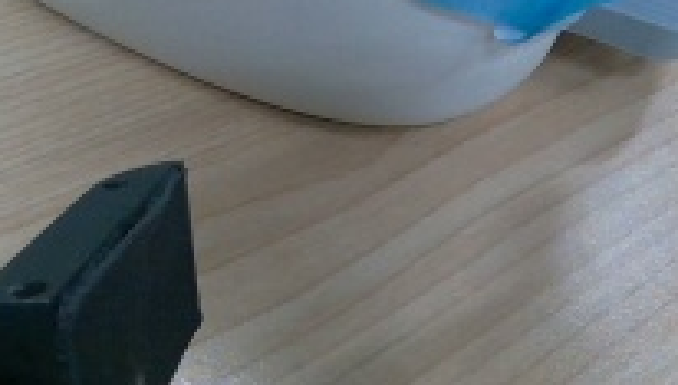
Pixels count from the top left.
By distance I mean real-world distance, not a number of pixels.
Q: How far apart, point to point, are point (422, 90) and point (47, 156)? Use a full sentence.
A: In the real scene, point (422, 90) and point (47, 156) are separated by 86 mm, point to point.
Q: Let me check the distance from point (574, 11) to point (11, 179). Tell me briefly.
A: Straight-line distance, point (574, 11) to point (11, 179): 124 mm.
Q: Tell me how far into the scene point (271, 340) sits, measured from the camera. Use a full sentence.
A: The z-distance from the camera to point (271, 340) is 145 mm.
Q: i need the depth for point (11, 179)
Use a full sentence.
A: Point (11, 179) has a depth from the camera of 163 mm.
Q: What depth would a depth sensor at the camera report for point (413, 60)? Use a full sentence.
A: Along the camera's viewing axis, point (413, 60) is 152 mm out.
